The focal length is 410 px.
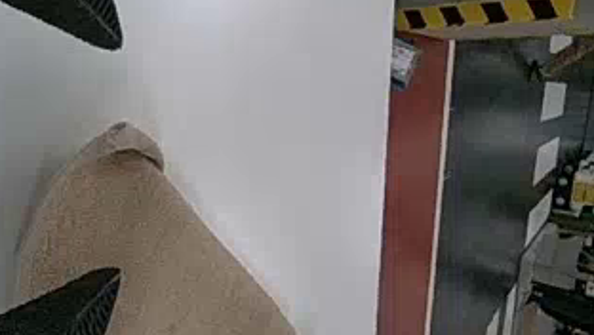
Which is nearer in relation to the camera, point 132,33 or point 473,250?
point 132,33

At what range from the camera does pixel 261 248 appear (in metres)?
0.400

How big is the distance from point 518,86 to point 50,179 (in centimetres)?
518.1

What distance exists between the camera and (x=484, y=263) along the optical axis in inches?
174.92

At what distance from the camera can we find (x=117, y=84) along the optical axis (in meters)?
0.270

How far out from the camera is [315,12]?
41.3cm

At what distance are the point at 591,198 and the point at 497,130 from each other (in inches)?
187.98

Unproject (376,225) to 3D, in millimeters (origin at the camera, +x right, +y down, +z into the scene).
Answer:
(109, 80, 575)

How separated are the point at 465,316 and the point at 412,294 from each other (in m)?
1.595

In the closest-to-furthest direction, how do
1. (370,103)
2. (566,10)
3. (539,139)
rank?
(370,103)
(566,10)
(539,139)

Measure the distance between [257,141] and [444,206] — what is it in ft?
10.196

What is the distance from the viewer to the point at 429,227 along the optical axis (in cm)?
302.9

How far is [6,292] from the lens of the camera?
0.780ft

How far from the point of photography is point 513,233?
17.750 ft

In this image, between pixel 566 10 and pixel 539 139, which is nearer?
pixel 566 10

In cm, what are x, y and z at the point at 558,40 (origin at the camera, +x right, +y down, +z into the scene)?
(393.8, -190.9, 620.1)

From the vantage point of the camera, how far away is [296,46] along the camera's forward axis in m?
0.398

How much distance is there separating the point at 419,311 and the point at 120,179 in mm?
3195

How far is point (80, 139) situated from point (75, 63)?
0.156ft

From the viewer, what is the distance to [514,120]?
15.332 ft

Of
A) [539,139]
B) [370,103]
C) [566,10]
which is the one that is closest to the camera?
[370,103]

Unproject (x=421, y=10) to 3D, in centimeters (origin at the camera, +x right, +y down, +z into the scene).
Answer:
(62.3, -78.7, 205.4)

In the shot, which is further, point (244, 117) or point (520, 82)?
point (520, 82)
